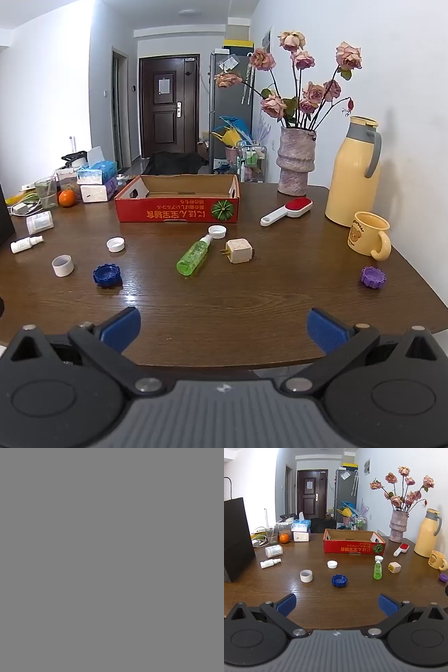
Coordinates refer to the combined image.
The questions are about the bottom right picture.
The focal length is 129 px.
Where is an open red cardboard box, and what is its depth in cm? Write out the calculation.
Position in the image: (353, 548)
Opposite edges: (322, 540), (385, 543)
Size in the image = sqrt((385 - 322)^2 + (543 - 540)^2) = 63 px
True size: about 32.5 cm
Distance = focal length * true size / size in the image = 129 * 32.5 / 63 = 66.5 cm
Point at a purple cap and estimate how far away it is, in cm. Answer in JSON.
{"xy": [444, 577], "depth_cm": 46.3}
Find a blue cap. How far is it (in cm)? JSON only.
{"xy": [339, 580], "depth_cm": 44.8}
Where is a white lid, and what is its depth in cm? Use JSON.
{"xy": [332, 564], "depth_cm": 53.6}
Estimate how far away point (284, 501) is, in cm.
317.2
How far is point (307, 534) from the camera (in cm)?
77.5
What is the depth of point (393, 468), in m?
1.180
